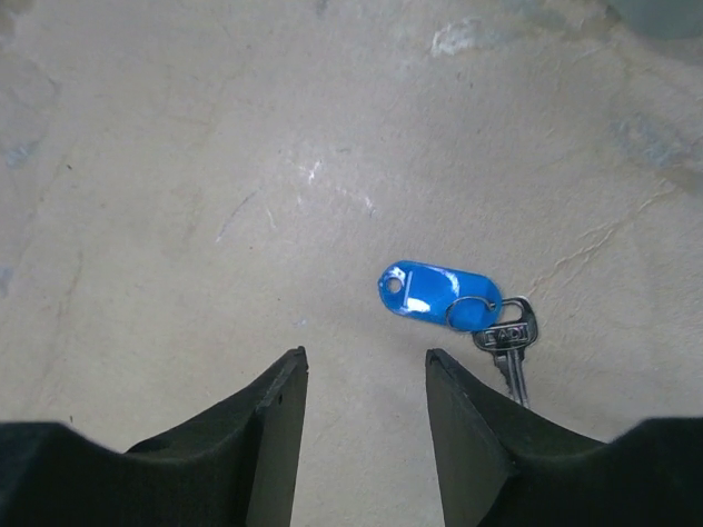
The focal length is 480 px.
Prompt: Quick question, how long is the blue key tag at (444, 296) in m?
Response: ~0.050 meters

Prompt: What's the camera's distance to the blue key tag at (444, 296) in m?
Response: ~0.189 meters

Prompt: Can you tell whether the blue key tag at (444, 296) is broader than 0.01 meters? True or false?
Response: True

